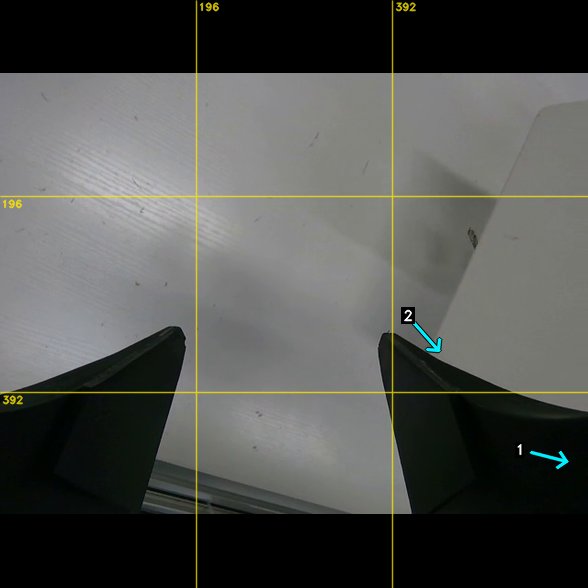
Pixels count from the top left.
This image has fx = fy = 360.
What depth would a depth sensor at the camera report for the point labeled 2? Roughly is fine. 10 in.
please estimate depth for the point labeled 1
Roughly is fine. 2 in.
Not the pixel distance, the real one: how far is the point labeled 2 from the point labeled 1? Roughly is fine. 9 in.
